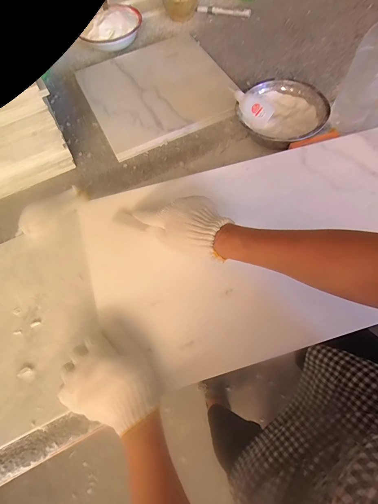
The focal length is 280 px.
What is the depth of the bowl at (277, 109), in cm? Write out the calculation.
Edge pixels: (236, 112), (330, 112)
Physical size ≈ 18.1 cm
Size in the image = 330 - 236 = 94 px
Distance = focal length · physical size / size in the image = 280 · 18.1 / 94 = 53.9 cm
